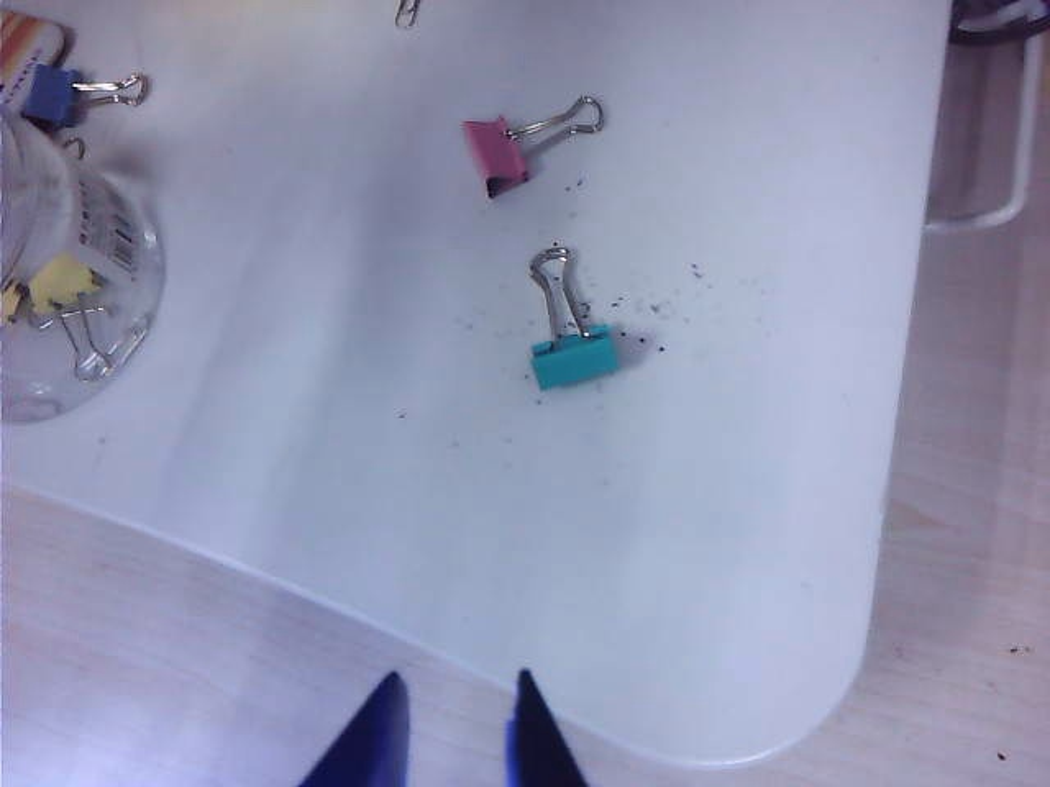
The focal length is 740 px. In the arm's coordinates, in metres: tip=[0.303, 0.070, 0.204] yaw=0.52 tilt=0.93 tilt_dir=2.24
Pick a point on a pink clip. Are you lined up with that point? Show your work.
Pink clip: pixel (494, 151)
Where the gripper would land, going straight down: (592, 681)
Offset right in the picture: about -0.030 m
Offset up in the picture: about 0.171 m
Picture right, in the arm's axes = (cos(yaw), sin(yaw)) = (cos(0.52), sin(0.52)) = (0.868, 0.497)
Picture up, in the arm's axes = (-sin(yaw), cos(yaw)) = (-0.497, 0.868)
Move = offset right * picture right + offset up * picture up = -0.030 * (0.868, 0.497) + 0.171 * (-0.497, 0.868) = (-0.111, 0.134) m
Target = tip + move = (0.303, 0.070) + (-0.111, 0.134) = (0.192, 0.204) m
Distance to move = sqrt((-0.111)^2 + 0.134^2) = 0.174 m
Lined up (within 0.02 m)? 0.174 >= 0.02, so no
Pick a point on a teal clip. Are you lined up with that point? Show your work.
Teal clip: pixel (573, 354)
Where the gripper would land, going straight down: (592, 681)
Offset right in the picture: about -0.002 m
Offset up in the picture: about 0.092 m
Picture right, in the arm's axes = (cos(yaw), sin(yaw)) = (cos(0.52), sin(0.52)) = (0.868, 0.497)
Picture up, in the arm's axes = (-sin(yaw), cos(yaw)) = (-0.497, 0.868)
Move = offset right * picture right + offset up * picture up = -0.002 * (0.868, 0.497) + 0.092 * (-0.497, 0.868) = (-0.047, 0.079) m
Target = tip + move = (0.303, 0.070) + (-0.047, 0.079) = (0.256, 0.149) m
Distance to move = sqrt((-0.047)^2 + 0.079^2) = 0.092 m
Lined up (within 0.02 m)? 0.092 >= 0.02, so no
